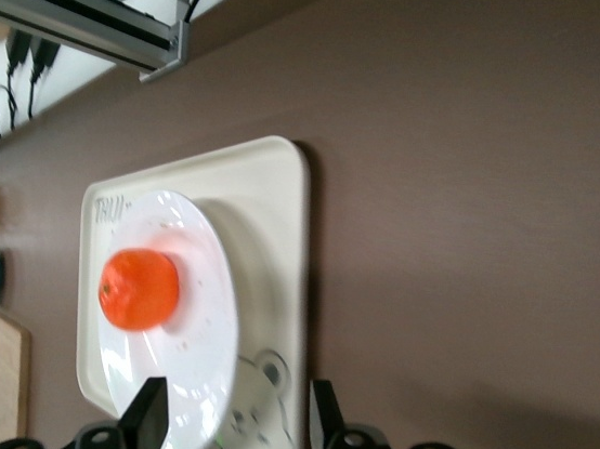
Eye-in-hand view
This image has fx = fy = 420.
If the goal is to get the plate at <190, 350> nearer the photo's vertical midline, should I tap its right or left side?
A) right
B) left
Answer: B
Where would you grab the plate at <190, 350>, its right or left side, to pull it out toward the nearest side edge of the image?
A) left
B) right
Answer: A
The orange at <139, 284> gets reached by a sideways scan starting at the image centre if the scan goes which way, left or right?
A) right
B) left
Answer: B
